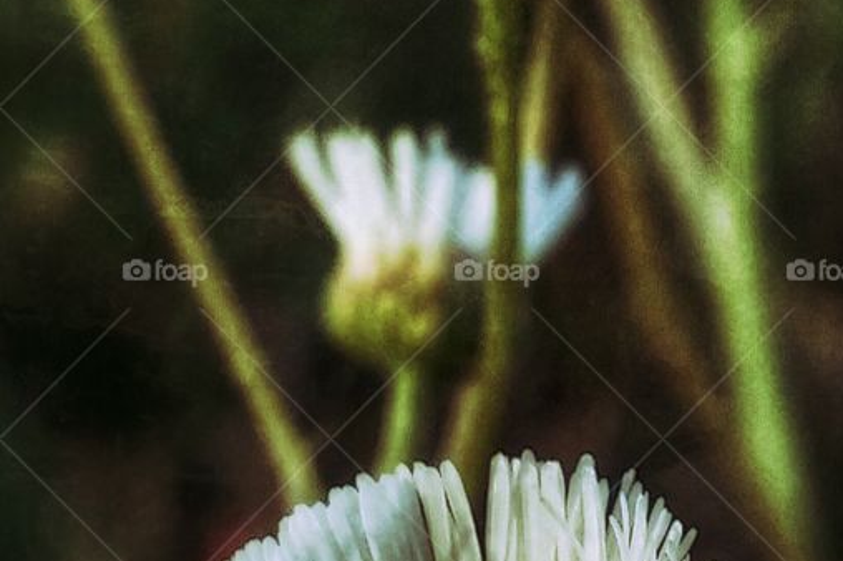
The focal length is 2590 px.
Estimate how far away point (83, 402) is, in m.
0.095
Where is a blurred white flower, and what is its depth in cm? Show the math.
Location: (420, 201)
Endpoints: (301, 181), (574, 218)
Size in pixels = sqrt((574 - 301)**2 + (218 - 181)**2) = 275 px
Physical size ~ 1.0 cm
Depth = focal length * physical size / size in pixels = 2590 * 1.0 / 275 = 9.4 cm
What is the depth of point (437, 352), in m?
0.095
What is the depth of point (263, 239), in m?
0.095
